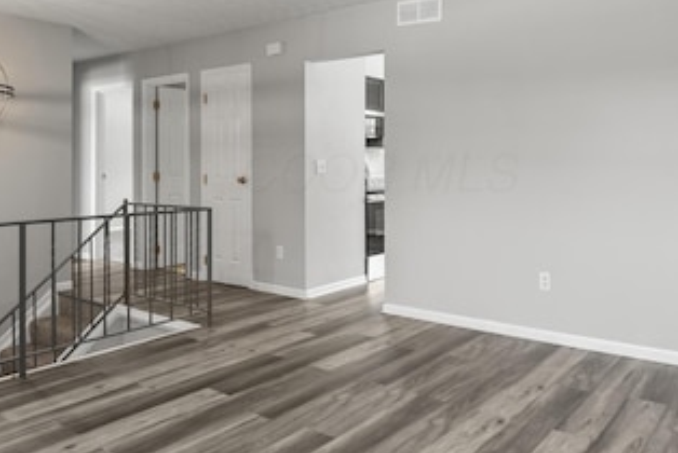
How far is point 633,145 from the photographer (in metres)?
3.67

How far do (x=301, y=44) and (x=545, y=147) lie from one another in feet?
8.29

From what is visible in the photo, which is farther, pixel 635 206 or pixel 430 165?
pixel 430 165

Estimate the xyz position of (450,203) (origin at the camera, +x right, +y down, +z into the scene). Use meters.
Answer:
(0.88, -0.19, 4.60)

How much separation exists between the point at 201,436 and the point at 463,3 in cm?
341

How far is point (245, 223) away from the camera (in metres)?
6.12

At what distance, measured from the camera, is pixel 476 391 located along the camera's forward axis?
3338 millimetres

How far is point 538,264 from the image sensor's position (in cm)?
417

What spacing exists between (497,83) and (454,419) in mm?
2423

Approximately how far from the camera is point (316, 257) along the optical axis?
5709 mm

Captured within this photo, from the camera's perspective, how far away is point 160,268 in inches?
284

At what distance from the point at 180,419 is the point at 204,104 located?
4.08 m

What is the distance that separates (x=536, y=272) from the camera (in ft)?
13.7

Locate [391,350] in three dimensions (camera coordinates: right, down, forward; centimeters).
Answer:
(37, 81, 407)

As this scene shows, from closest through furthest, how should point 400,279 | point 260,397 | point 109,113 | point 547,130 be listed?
point 260,397
point 547,130
point 400,279
point 109,113

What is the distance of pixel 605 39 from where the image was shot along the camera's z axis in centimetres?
371

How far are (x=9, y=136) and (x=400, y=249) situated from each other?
374 centimetres

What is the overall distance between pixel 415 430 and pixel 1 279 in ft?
14.6

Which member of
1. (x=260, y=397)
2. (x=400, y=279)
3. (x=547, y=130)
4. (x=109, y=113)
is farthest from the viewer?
(x=109, y=113)

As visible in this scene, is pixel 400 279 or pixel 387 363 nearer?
pixel 387 363

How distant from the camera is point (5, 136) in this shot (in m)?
5.65

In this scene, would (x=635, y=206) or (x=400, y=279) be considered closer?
(x=635, y=206)

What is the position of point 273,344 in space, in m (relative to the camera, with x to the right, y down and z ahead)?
(-0.43, 0.79, 4.26)
